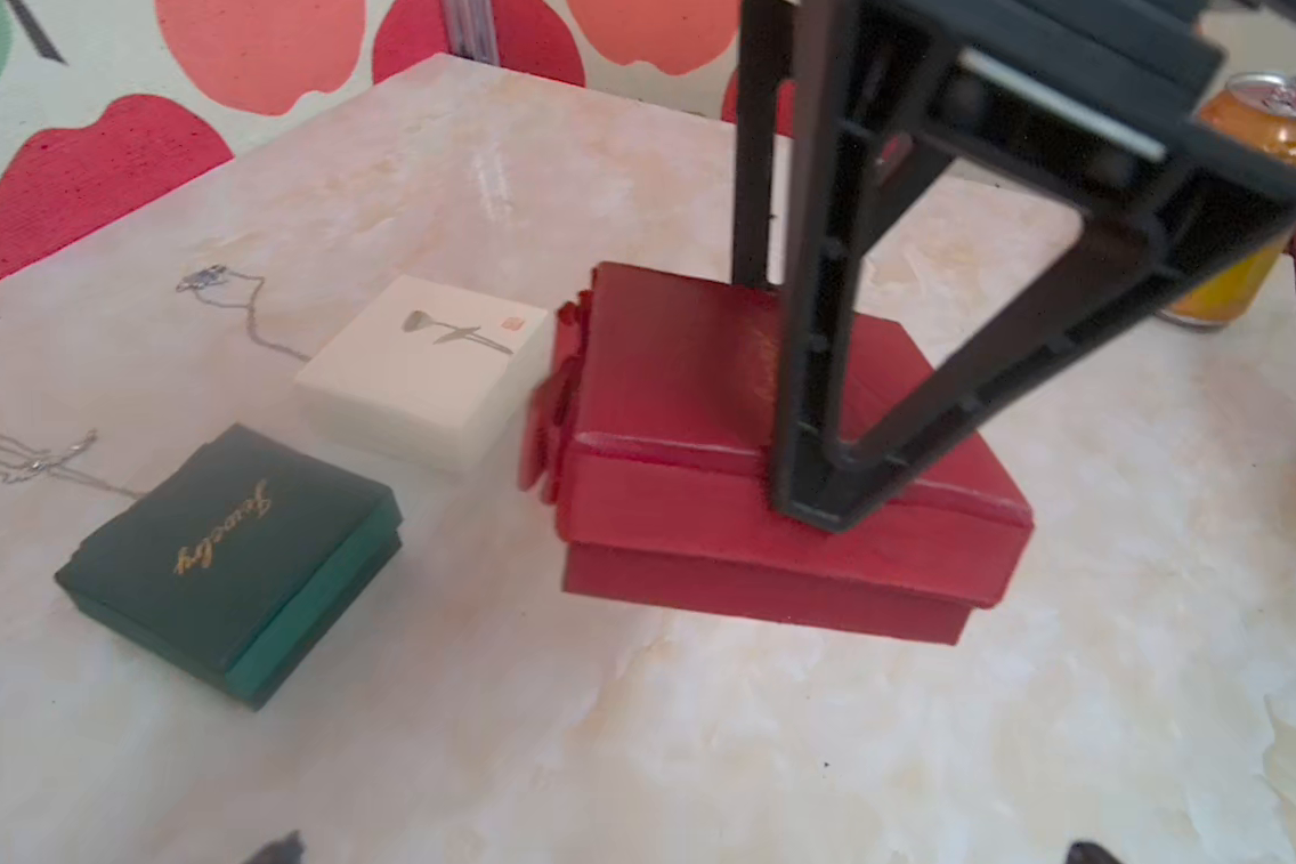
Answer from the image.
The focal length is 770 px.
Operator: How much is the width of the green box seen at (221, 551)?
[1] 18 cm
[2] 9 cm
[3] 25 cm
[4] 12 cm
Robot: [2]
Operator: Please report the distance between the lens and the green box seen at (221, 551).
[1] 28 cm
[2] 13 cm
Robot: [1]
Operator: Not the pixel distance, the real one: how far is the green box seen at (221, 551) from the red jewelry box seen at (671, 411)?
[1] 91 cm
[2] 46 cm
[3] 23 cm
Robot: [3]
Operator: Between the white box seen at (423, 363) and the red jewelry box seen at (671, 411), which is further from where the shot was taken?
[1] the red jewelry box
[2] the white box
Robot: [2]
